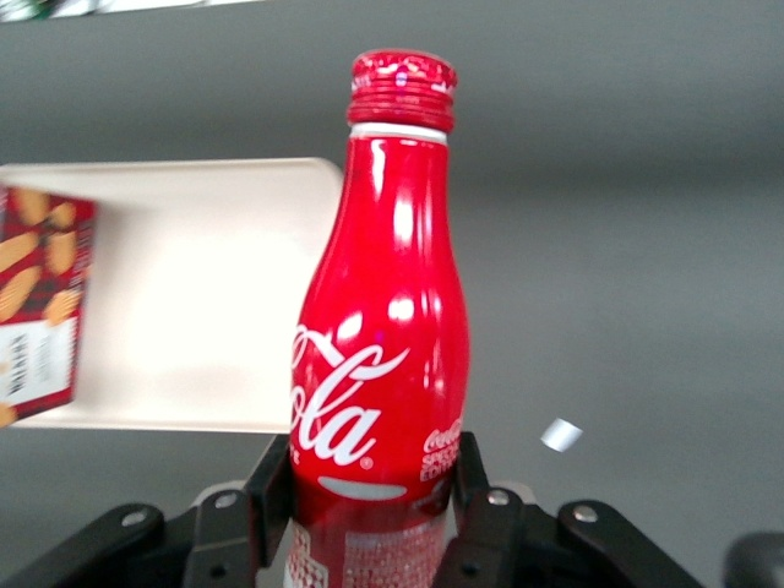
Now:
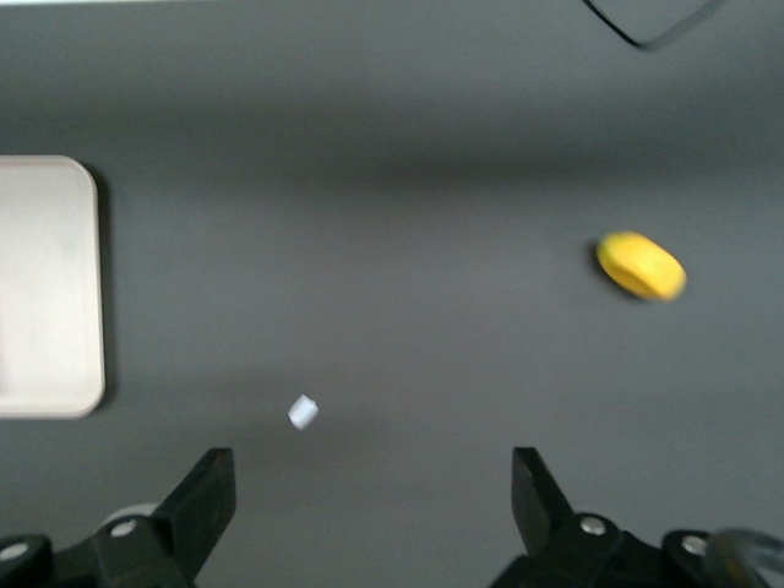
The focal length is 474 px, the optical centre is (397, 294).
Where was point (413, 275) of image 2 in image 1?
[743, 296]
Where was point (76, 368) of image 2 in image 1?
hidden
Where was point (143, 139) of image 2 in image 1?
hidden
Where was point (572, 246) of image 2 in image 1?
out of view
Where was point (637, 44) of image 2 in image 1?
out of view
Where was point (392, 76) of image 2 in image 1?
[723, 61]
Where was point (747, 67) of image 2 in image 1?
out of view
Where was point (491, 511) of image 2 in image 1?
out of view
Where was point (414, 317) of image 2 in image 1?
[742, 347]
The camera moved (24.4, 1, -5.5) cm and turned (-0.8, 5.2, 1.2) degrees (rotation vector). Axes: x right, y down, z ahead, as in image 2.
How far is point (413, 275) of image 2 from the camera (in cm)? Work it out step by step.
Same point in image 1: (743, 296)
Lens distortion: small
With the camera's turn undone = (743, 296) rotated by (0.8, -5.2, -1.2) degrees = (681, 283)
Shift in x = 681 - 413 = 268 px
Pixels from centre = 681 - 397 = 284 px
Depth = (focal length * move right - pixels from centre * move ahead) / shift = (474 * 24.4 - 284 * (-5.5)) / 268 = (11565.6 - (-1562)) / 268 = 13127.6 / 268 = 49.0 cm
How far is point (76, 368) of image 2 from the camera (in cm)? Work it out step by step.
Same point in image 1: hidden, so can't triangulate
Depth ~ 48.9 cm
